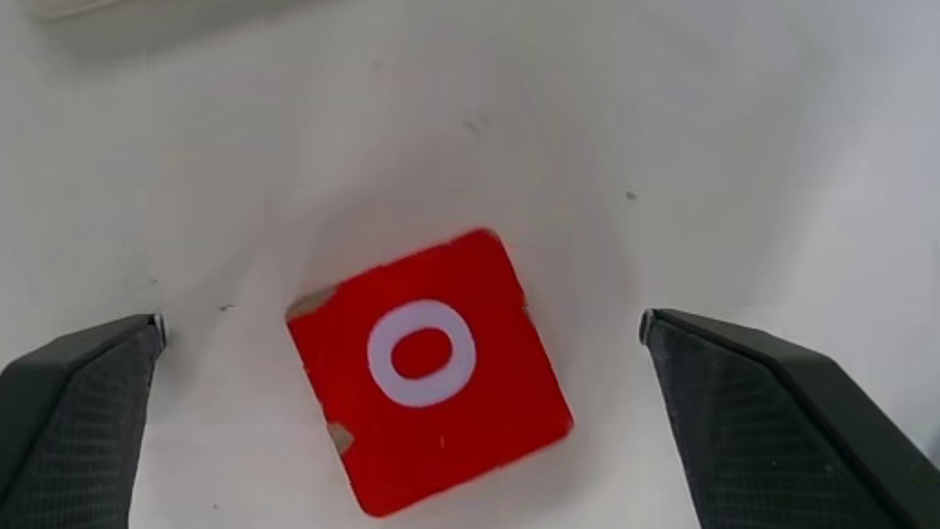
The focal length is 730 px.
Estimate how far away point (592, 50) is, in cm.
11.7
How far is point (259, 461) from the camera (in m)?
0.106
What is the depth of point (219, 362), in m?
0.108
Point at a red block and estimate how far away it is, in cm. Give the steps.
Position in the image: (432, 379)
Endpoints: (387, 265), (473, 478)
Size in the image = sqrt((473 - 387)^2 + (478 - 265)^2) = 230 px
True size: about 3.2 cm
Depth = focal length * true size / size in the image = 730 * 3.2 / 230 = 10.2 cm
